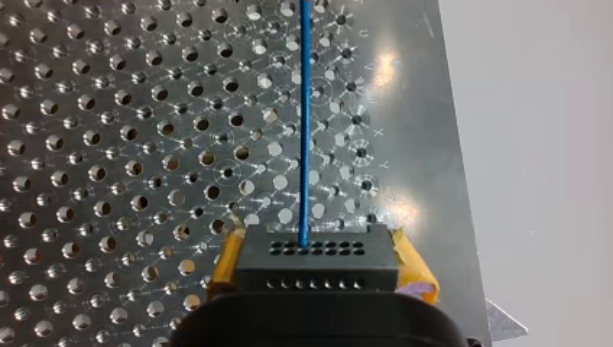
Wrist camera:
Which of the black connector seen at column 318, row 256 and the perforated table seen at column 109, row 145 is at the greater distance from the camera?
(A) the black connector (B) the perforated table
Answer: B
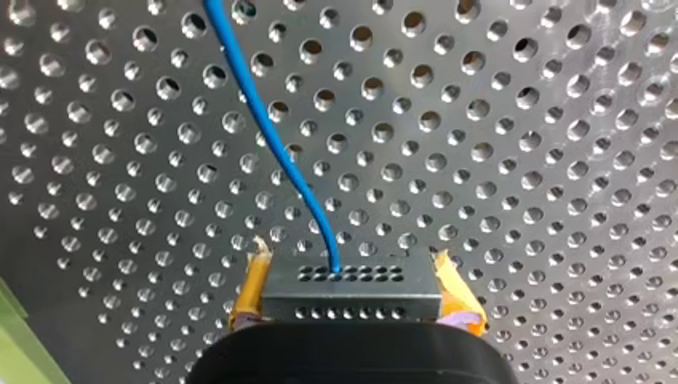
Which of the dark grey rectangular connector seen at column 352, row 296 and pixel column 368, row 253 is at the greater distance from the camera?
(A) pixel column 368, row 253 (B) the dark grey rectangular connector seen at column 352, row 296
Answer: A
